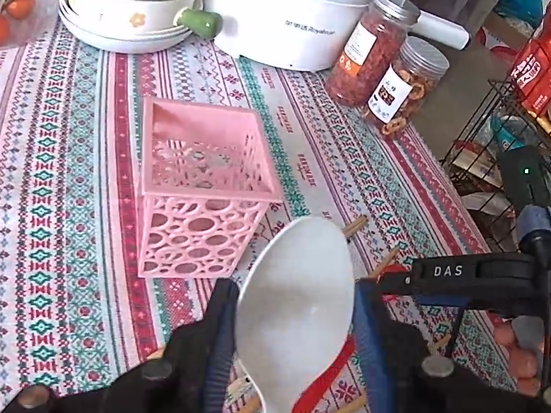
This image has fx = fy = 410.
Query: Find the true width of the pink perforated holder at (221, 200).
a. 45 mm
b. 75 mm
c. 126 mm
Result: b
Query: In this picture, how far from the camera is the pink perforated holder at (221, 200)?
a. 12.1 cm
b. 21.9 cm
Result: b
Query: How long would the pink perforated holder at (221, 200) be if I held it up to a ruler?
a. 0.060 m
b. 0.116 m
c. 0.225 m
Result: b
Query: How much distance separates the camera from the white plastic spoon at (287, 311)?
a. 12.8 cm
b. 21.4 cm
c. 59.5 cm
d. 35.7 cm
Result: a
